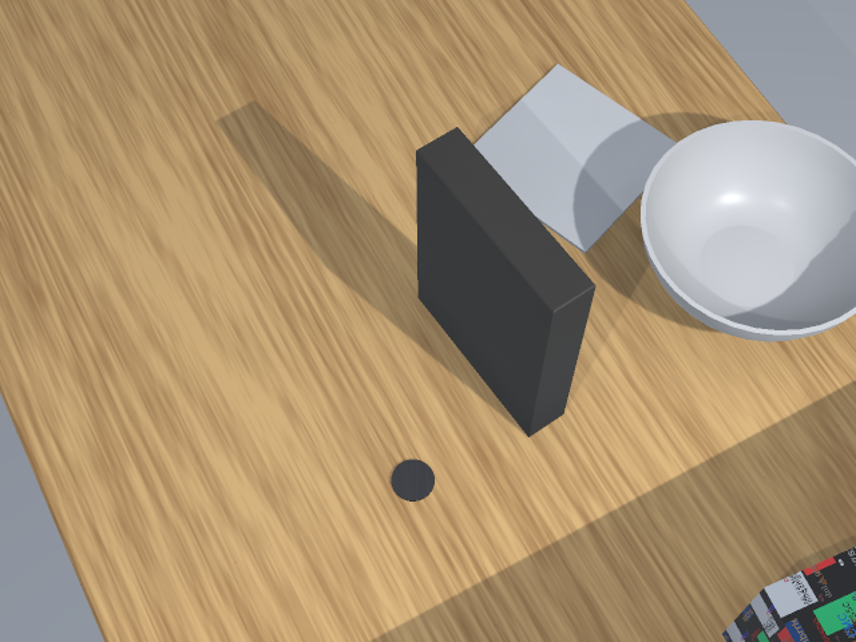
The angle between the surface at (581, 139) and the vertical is 90 degrees.
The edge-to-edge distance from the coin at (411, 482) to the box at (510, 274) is 5.7 centimetres.
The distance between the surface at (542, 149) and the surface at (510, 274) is 22.6 centimetres.
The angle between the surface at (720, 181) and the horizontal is 48 degrees.
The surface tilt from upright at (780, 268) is 90 degrees.
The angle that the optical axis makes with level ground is 63 degrees.
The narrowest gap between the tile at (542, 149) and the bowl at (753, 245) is 2.9 centimetres.
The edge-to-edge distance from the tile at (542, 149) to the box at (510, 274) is 6.7 centimetres.
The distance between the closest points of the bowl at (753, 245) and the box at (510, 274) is 7.9 centimetres.
